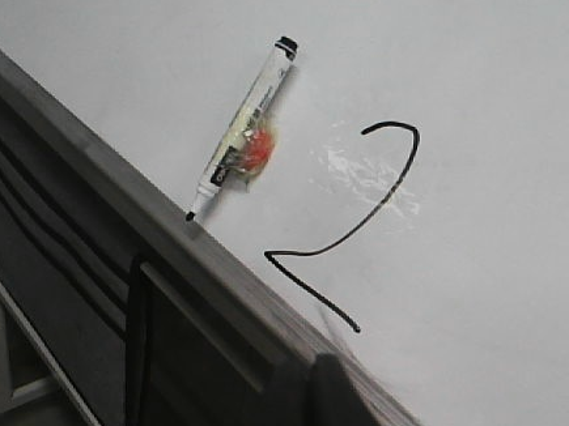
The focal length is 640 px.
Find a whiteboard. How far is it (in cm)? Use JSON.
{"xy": [535, 288], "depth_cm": 32.2}
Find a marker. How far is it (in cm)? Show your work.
Pixel: (262, 92)
Edges: (189, 220), (291, 40)
Apparent span = sqrt((291 - 189)^2 + (220 - 40)^2) = 207 px
Actual span: about 13.7 cm
Depth = focal length * actual span / apparent span = 640 * 13.7 / 207 = 42.4 cm
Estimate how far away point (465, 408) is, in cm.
32.6
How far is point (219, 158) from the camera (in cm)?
42.4
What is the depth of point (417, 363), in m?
0.345
